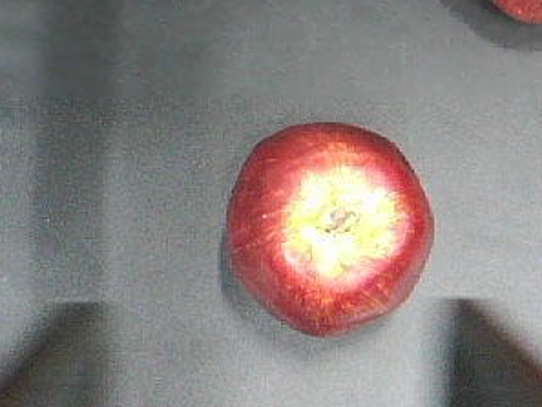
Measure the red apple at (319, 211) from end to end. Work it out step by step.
True size ≈ 7.0 cm
Opposite edges: (279, 131), (372, 317)
Size in the image = √((372 − 279)² + (317 − 131)²) = 208 px
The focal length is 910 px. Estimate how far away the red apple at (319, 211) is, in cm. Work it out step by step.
Depth = focal length × true size / size in the image = 910 × 7.0 / 208 = 30.6 cm
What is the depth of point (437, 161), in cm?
36.9
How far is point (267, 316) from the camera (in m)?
0.360
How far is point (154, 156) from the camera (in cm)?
37.7
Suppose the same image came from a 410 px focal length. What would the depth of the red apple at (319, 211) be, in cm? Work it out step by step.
Depth = focal length × true size / size in the image = 410 × 7.0 / 208 = 13.8 cm
